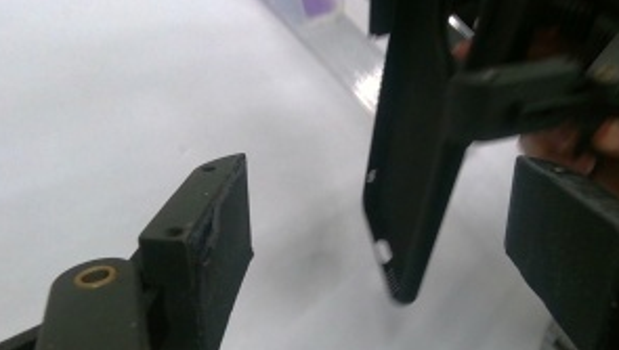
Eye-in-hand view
Input: Depth of the surface at 450,233 from the viewer, in centimeters? Return JSON.
Output: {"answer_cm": 34.4}
Input: The surface at 347,68 vs the surface at 30,279: is the first one nearer the camera? Return JSON.
Output: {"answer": false}
Input: Is the surface at 523,325 more than 44 centimetres from where the picture was taken? Return JSON.
Output: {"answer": false}
Input: Check if the surface at 271,202 is closer to camera than the surface at 355,135. Return JSON.
Output: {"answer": true}
Input: Tell me the distance from the viewpoint to the surface at 202,189. In centimeters, please. Return JSON.
Output: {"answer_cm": 8.9}
Input: Could you work out the distance between the surface at 30,279 and the surface at 202,189, in centimeters? Return JSON.
Output: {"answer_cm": 15.0}
